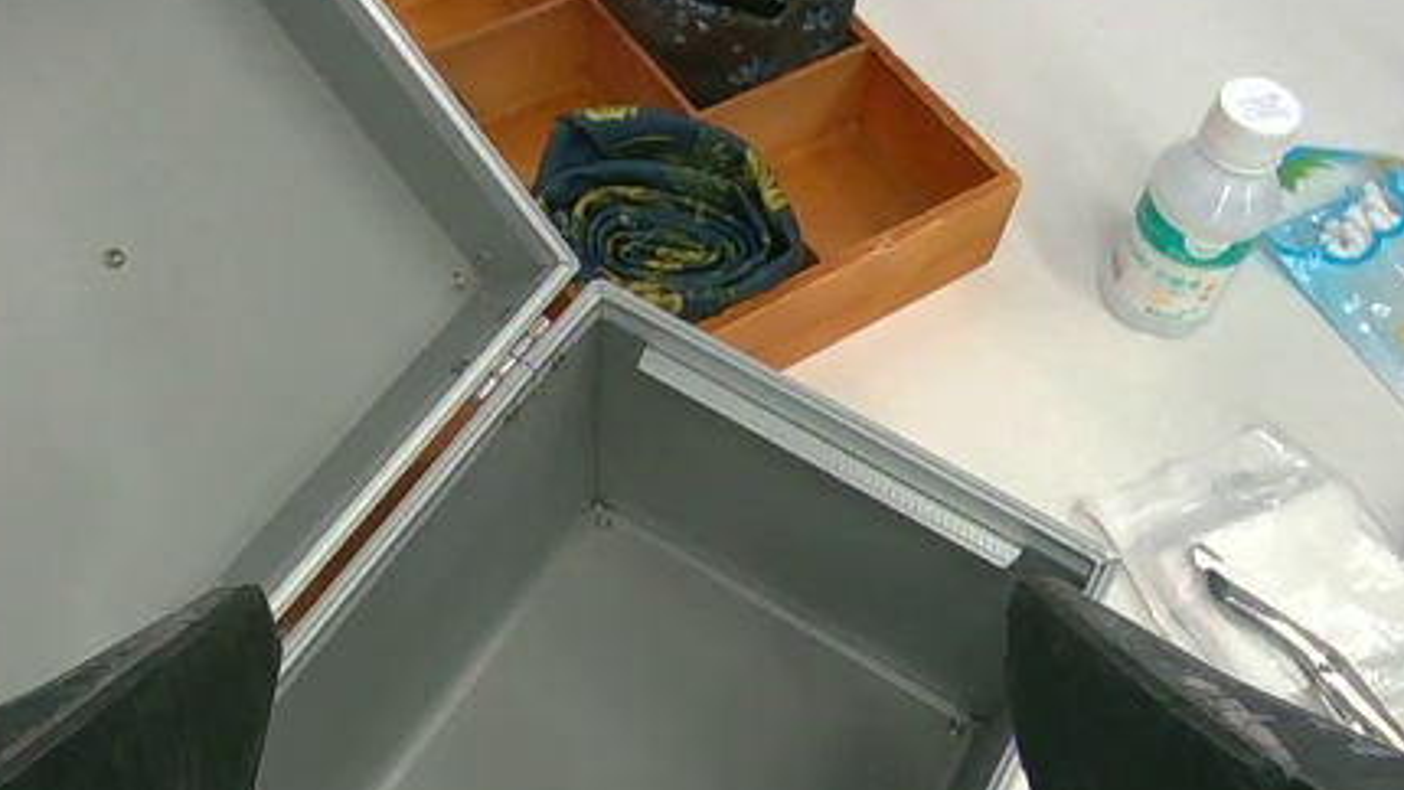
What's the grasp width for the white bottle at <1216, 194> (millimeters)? 42 mm
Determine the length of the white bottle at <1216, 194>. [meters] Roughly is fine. 0.10 m
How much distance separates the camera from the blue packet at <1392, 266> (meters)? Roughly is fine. 0.50 m
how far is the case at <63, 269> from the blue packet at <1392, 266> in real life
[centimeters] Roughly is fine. 48 cm
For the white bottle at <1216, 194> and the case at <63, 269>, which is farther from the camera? the white bottle
